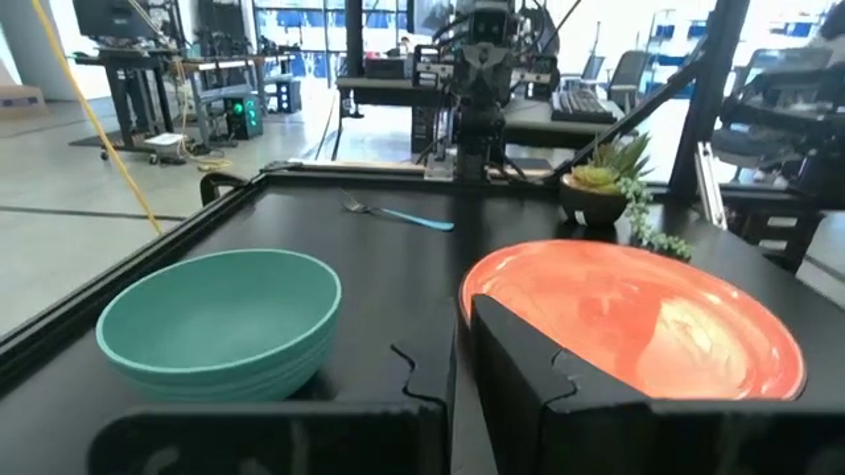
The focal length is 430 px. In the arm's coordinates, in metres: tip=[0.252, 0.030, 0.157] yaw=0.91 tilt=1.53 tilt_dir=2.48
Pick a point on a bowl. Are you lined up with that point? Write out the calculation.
Bowl: at (215, 330)
Going straight down, the gripper lands: below the image
Offset right in the image ≈ -0.175 m
Offset up in the image ≈ 0.193 m
Image right, in the arm's axes = (cos(yaw), sin(yaw)) = (cos(0.91), sin(0.91)) = (0.614, 0.790)
Image up, in the arm's axes = (-sin(yaw), cos(yaw)) = (-0.790, 0.614)
Move = offset right · image right + offset up · image up = -0.175 · (0.614, 0.790) + 0.193 · (-0.790, 0.614) = (-0.260, -0.020) m
New position = tip + move = (0.252, 0.030) + (-0.260, -0.020) = (-0.008, 0.010) m
Length of the move = √((-0.260)² + (-0.020)²) = 0.261 m
Lined up (within 0.02 m)? 0.261 ≥ 0.02, so no
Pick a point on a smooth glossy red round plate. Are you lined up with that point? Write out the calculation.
Smooth glossy red round plate: at (662, 323)
Going straight down, the gripper lands: below the image
Offset right in the image ≈ 0.198 m
Offset up in the image ≈ 0.221 m
Image right, in the arm's axes = (cos(yaw), sin(yaw)) = (cos(0.91), sin(0.91)) = (0.614, 0.790)
Image up, in the arm's axes = (-sin(yaw), cos(yaw)) = (-0.790, 0.614)
Move = offset right · image right + offset up · image up = 0.198 · (0.614, 0.790) + 0.221 · (-0.790, 0.614) = (-0.053, 0.292) m
New position = tip + move = (0.252, 0.030) + (-0.053, 0.292) = (0.199, 0.322) m
Length of the move = √((-0.053)² + 0.292²) = 0.297 m
Lined up (within 0.02 m)? 0.297 ≥ 0.02, so no
